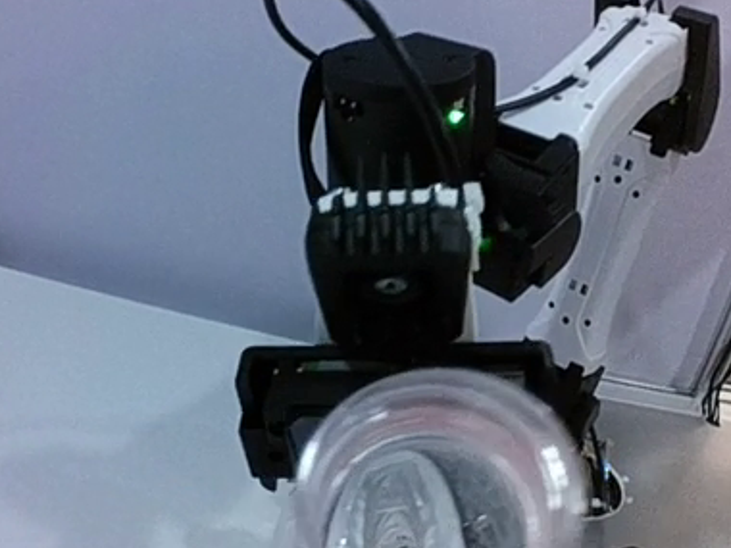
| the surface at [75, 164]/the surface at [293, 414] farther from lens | surface at [75, 164] |
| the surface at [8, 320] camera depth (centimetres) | 69.8 |
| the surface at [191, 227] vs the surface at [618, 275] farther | surface at [191, 227] |
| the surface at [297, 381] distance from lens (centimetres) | 20.1 |
